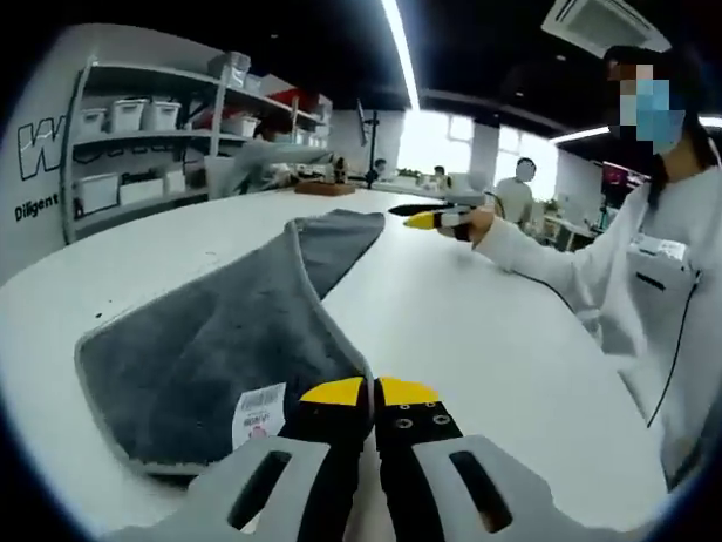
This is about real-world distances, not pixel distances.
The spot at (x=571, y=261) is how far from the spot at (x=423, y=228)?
313 mm
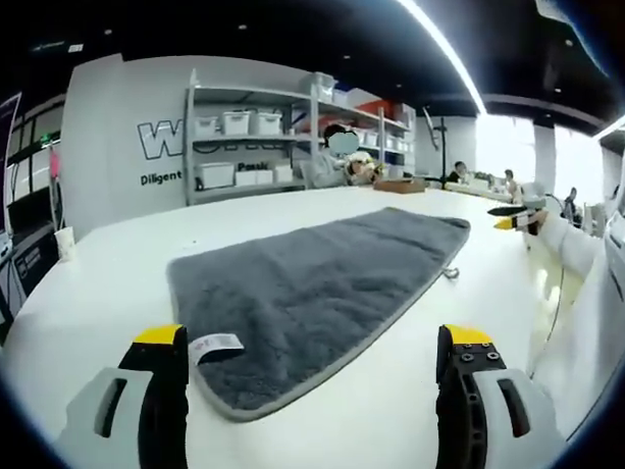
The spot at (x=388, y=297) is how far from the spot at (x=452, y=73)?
4633 mm
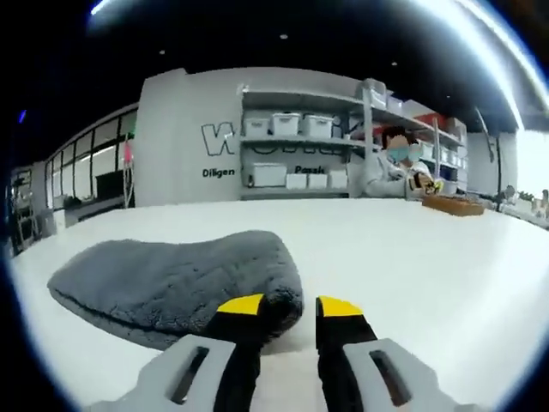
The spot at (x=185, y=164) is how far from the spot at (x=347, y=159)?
2355 mm
